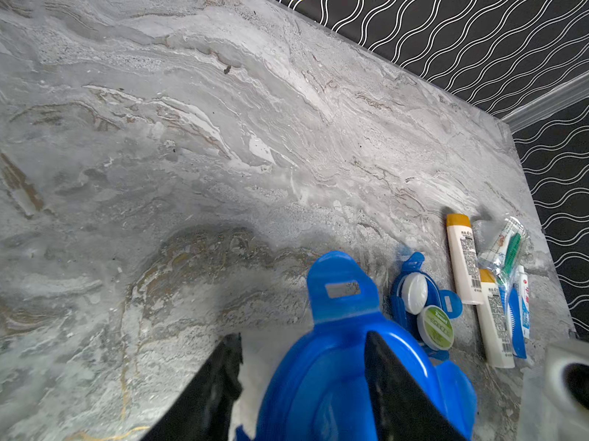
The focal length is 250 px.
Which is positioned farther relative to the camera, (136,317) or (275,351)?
(275,351)

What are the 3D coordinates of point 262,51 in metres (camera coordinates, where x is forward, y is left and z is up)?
(0.271, 0.036, 0.179)

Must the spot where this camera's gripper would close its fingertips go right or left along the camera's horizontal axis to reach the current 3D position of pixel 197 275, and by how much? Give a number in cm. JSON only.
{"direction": "left", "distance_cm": 7.8}

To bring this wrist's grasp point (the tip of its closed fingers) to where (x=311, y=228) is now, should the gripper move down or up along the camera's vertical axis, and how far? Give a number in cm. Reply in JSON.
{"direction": "up", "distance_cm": 4.0}

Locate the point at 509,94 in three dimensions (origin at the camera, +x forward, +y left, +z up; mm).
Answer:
(488, -445, 244)

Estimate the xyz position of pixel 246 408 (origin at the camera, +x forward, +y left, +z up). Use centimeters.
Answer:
(19.2, 3.6, -13.2)

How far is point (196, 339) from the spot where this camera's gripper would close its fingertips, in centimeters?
12.3

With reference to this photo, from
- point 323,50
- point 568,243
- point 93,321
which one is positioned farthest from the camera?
point 568,243

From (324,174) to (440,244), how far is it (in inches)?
7.56

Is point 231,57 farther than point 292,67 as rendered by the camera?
No

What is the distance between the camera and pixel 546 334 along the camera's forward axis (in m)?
0.391

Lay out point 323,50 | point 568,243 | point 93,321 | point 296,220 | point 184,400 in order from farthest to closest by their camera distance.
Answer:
point 568,243 → point 323,50 → point 296,220 → point 93,321 → point 184,400

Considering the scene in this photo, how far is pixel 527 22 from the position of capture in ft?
1.252

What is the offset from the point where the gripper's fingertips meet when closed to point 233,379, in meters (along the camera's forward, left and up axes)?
(0.002, 0.026, -0.012)

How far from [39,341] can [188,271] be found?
0.087 m

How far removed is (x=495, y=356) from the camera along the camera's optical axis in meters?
0.311

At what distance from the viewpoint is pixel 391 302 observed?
26.7 cm

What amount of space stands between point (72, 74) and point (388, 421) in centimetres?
28.0

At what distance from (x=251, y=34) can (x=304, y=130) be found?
0.386 ft

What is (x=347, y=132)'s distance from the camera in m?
0.301

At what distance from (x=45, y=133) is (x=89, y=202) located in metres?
0.054

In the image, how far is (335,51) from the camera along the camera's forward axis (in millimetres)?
328

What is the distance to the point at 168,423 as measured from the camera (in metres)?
0.060

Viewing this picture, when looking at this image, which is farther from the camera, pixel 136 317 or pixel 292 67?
pixel 292 67

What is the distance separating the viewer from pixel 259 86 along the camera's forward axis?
25.9cm

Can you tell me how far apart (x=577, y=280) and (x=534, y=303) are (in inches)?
7.82

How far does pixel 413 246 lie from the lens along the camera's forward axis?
30.7cm
